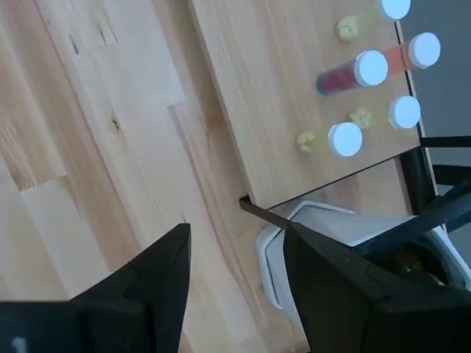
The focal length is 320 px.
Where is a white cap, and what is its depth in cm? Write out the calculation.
Position in the image: (425, 48)
Edge pixels: (425, 33), (425, 68)
Apparent size = 68 − 33 = 35 px
True size ≈ 2.8 cm
Depth = focal length × true size ÷ apparent size = 320 × 2.8 ÷ 35 = 25.6 cm
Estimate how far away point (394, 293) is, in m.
0.060
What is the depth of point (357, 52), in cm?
31.5
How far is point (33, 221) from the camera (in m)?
0.296
